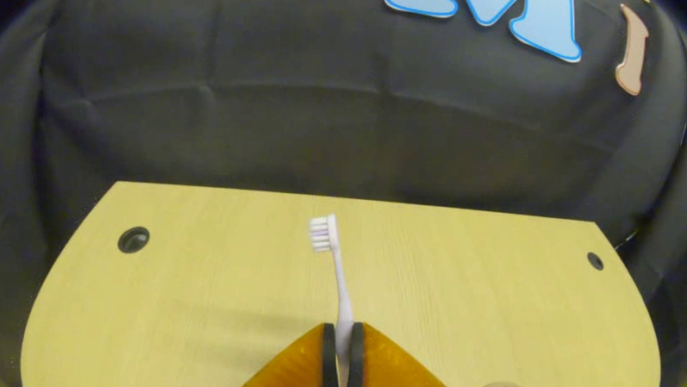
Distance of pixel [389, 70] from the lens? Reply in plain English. Pixel [389, 70] lies at roughly 40.1 centimetres from the camera.
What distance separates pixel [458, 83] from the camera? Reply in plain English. The depth of pixel [458, 83] is 40.9 centimetres.
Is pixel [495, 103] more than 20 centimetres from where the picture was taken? Yes
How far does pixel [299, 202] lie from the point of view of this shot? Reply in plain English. The z-distance from the camera to pixel [299, 202] is 48.4 centimetres.
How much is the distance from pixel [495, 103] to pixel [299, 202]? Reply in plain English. The segment joining pixel [495, 103] and pixel [299, 202] has a length of 41.6 centimetres.
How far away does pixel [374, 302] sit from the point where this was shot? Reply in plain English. From the lens, pixel [374, 302] is about 32.6 centimetres away.
